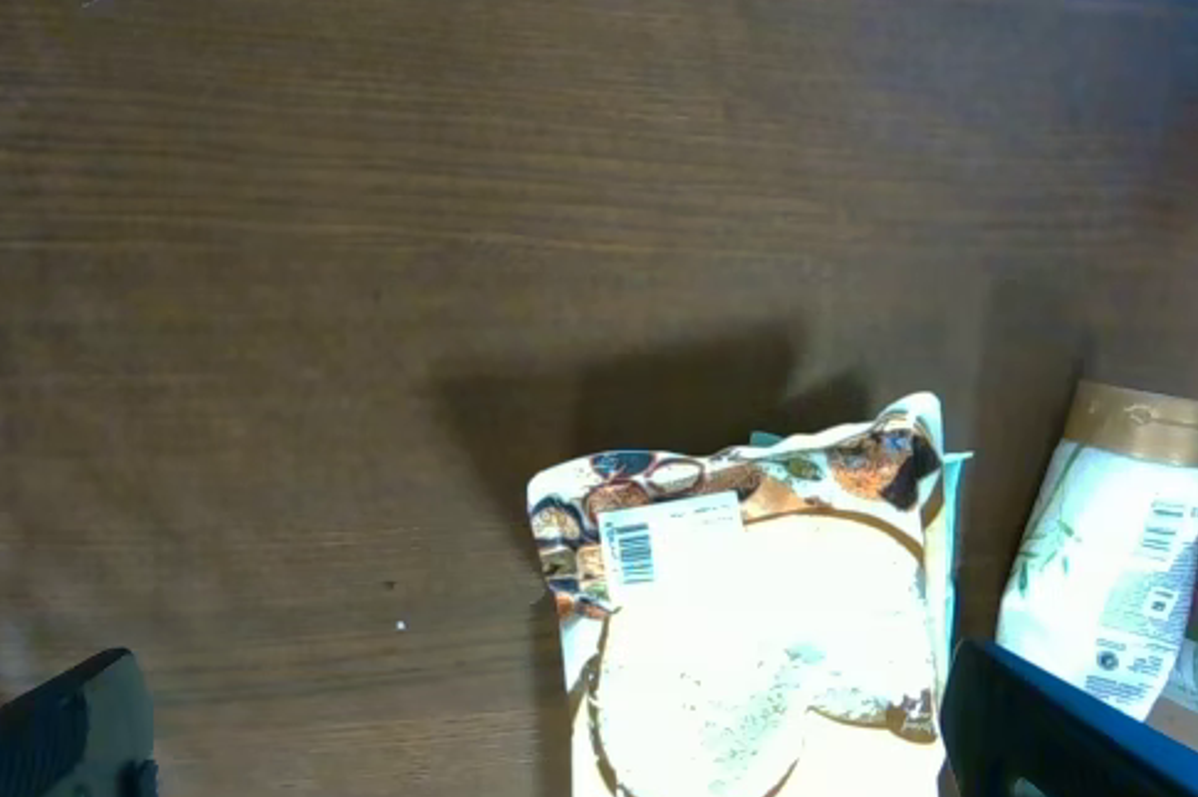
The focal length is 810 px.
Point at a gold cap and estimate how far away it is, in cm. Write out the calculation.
Pixel: (1147, 426)
Edges: (1137, 456), (1148, 393)
Apparent size = sqrt((1148 - 1137)^2 + (456 - 393)^2) = 64 px
Actual size: about 2.5 cm
Distance = focal length * actual size / apparent size = 810 * 2.5 / 64 = 31.6 cm
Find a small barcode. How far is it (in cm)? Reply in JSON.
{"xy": [634, 548], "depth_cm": 28.0}
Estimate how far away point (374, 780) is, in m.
0.31
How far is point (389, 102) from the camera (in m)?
0.29
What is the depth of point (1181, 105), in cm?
35.1
